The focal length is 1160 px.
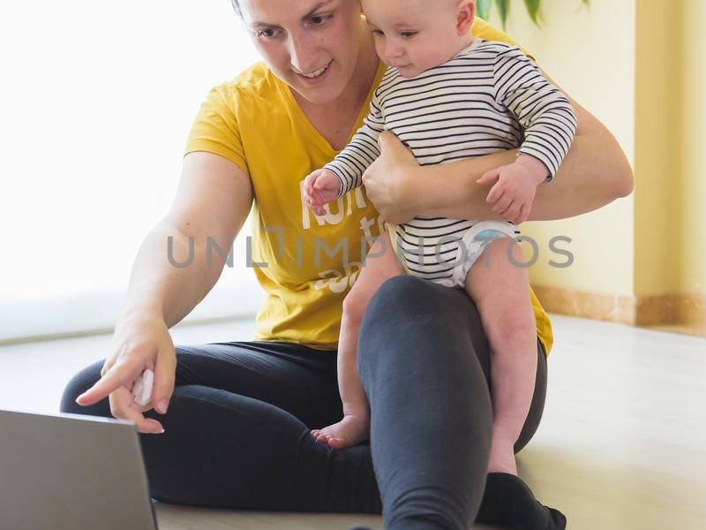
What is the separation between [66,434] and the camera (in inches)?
39.6

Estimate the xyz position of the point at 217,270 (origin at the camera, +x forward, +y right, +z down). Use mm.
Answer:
(1585, -184, 8)

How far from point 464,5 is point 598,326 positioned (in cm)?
200

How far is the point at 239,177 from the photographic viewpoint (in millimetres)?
1710

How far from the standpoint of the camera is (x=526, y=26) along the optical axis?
12.2ft

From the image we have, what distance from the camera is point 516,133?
1.60 metres

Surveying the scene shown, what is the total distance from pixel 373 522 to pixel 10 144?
1969mm

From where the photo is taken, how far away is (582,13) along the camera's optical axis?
349 centimetres

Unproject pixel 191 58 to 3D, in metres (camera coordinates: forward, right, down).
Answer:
(3.44, -0.48, -0.61)

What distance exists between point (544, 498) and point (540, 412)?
0.13m

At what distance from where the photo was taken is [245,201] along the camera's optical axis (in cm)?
173

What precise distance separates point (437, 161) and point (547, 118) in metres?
0.16

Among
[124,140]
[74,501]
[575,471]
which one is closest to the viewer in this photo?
[74,501]

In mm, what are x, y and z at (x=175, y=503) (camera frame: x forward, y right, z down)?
(1648, -250, 335)

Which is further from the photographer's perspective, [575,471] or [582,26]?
[582,26]

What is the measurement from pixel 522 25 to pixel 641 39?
500mm

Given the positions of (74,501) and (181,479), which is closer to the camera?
(74,501)

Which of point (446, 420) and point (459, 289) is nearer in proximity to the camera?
point (446, 420)

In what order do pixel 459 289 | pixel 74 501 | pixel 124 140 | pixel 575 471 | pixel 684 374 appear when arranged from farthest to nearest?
pixel 124 140 → pixel 684 374 → pixel 575 471 → pixel 459 289 → pixel 74 501

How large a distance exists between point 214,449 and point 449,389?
19.8 inches

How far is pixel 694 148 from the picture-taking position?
3.35m

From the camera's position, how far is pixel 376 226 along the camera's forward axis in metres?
1.75

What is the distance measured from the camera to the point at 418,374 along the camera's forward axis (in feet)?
3.91
